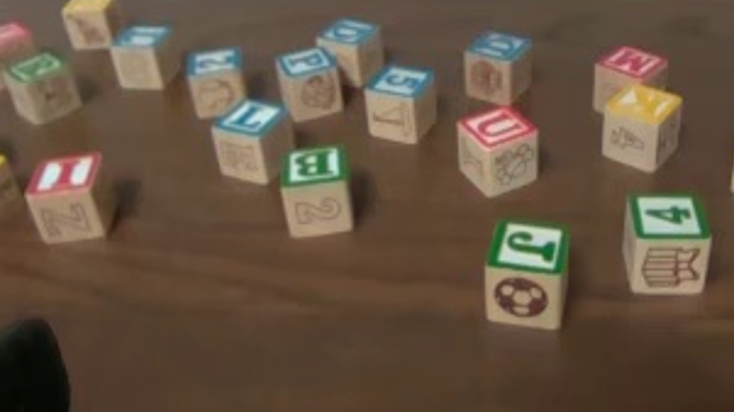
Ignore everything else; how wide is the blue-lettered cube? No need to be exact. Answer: 0.04 m
